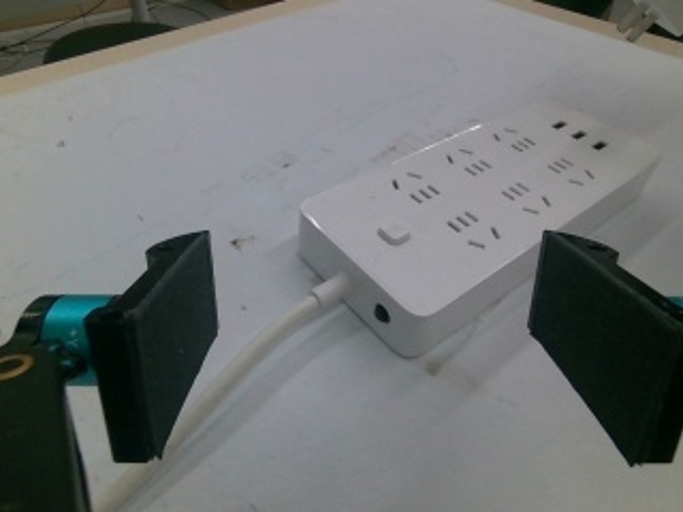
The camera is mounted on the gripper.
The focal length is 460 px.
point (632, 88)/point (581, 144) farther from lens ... point (632, 88)
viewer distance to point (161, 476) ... 160 mm
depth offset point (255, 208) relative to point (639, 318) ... 190 mm
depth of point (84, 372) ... 76 mm
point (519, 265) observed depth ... 216 mm
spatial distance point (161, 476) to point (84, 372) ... 105 mm
